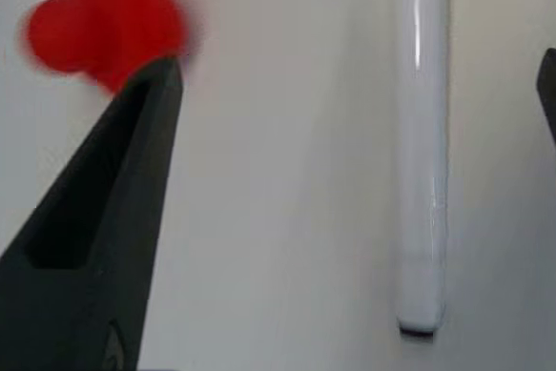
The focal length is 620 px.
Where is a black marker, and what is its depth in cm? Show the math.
Position in the image: (421, 84)
Edges: (395, 86), (448, 85)
Apparent size = √((448 − 395)² + (86 − 85)²) = 53 px
Real size ≈ 1.7 cm
Distance from the camera = focal length × real size ÷ apparent size = 620 × 1.7 ÷ 53 = 19.9 cm
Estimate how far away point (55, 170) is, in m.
0.274
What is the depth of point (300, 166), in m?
0.226
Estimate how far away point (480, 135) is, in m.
0.199
